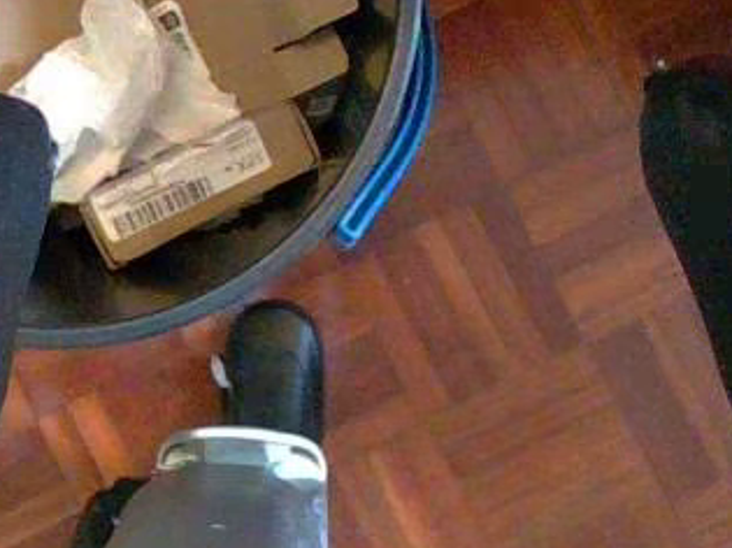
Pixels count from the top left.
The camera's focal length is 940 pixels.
Drag the white tissue horizontally toward the nearest side edge of the frame. Which of its sides is at the back, left or right? Format: JSON -> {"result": "right"}
Would cropping away the right half of the photo leave the white tissue in it? Format: JSON -> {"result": "yes"}
